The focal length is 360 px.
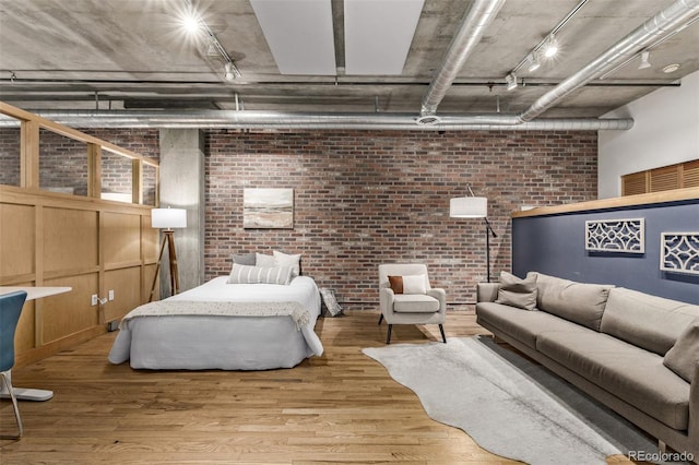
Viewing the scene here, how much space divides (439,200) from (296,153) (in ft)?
8.22

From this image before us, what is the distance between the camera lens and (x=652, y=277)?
3271mm

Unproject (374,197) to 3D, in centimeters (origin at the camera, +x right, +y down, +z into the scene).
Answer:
(41, -59, 599)

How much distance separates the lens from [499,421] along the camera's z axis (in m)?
2.47

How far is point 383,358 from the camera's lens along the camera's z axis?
3719 millimetres

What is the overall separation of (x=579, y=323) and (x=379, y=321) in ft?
8.11

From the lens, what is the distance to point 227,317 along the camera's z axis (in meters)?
3.41

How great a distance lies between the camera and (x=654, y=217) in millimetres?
3256

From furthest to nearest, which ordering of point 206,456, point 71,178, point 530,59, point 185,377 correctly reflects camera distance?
1. point 71,178
2. point 530,59
3. point 185,377
4. point 206,456

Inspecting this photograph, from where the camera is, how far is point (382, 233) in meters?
6.00

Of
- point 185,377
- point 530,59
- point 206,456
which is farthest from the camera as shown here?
point 530,59

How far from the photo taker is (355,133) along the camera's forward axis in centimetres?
595

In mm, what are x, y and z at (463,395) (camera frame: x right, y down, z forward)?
(909, 1300, 2863)

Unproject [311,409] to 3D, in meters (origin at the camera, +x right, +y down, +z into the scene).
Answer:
(-0.28, 1.31, 2.65)

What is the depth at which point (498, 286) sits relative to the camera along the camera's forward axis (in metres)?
4.54

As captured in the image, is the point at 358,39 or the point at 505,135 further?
the point at 505,135

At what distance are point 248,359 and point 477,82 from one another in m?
4.31

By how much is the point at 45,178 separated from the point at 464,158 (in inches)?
271

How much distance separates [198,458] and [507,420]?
2.01 metres

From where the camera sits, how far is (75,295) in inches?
163

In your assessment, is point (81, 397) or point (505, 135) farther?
point (505, 135)

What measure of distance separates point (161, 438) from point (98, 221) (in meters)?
3.28

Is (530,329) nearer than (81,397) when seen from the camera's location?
No
